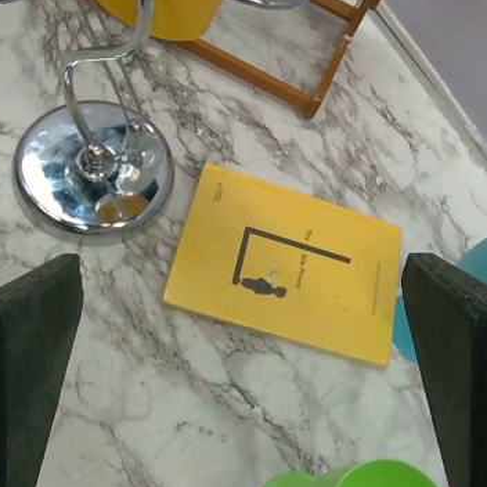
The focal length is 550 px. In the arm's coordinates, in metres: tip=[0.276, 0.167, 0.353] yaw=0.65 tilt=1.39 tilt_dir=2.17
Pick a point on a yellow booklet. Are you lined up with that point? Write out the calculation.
Yellow booklet: at (280, 262)
Where the gripper would land if lowered vertically: (135, 417)
Offset right in the image ≈ 0.117 m
Offset up in the image ≈ 0.139 m
Image right, in the arm's axes = (cos(yaw), sin(yaw)) = (cos(0.65), sin(0.65)) = (0.796, 0.605)
Image up, in the arm's axes = (-sin(yaw), cos(yaw)) = (-0.605, 0.796)
Move = offset right × image right + offset up × image up = 0.117 × (0.796, 0.605) + 0.139 × (-0.605, 0.796) = (0.009, 0.181) m
Target = tip + move = (0.276, 0.167) + (0.009, 0.181) = (0.285, 0.348) m
Length of the move = √(0.009² + 0.181²) = 0.181 m
Lined up (within 0.02 m)? 0.181 ≥ 0.02, so no
